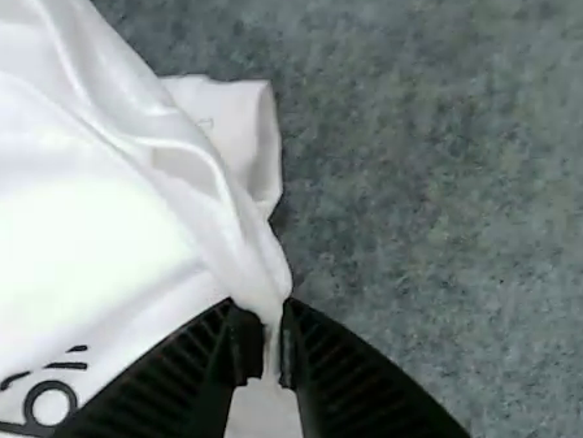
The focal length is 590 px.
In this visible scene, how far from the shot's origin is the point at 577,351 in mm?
256

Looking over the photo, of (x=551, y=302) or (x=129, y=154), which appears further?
(x=551, y=302)

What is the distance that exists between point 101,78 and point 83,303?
0.059 m

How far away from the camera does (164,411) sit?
0.310ft

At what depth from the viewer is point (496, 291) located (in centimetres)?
24.2

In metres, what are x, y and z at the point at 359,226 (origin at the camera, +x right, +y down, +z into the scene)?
(0.026, 0.003, 0.223)

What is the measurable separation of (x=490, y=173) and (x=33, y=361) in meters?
0.178

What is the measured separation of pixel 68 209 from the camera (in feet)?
0.510

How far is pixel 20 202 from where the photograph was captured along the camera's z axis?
155mm

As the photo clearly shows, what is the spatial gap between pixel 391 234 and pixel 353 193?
22mm

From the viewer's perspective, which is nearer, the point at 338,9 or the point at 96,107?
the point at 96,107

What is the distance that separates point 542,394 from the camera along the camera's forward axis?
0.252 meters

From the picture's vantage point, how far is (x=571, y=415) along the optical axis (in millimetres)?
258

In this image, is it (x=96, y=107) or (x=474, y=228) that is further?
(x=474, y=228)

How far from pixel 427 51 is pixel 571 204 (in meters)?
0.091

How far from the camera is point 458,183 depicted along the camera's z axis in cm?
23.4

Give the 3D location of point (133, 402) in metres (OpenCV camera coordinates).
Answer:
(-0.026, 0.030, 0.096)

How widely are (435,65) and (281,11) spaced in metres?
0.064

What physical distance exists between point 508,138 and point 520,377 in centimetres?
9.9

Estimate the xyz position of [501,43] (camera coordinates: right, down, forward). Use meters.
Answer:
(0.084, -0.070, 0.235)

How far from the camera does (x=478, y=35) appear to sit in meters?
0.232
